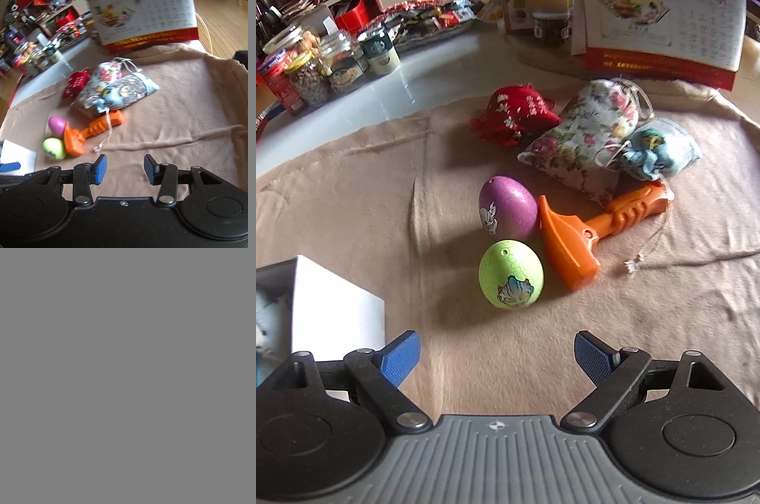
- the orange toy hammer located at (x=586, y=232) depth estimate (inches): 9.0
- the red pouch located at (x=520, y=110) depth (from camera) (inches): 10.6
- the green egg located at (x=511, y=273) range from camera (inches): 7.5
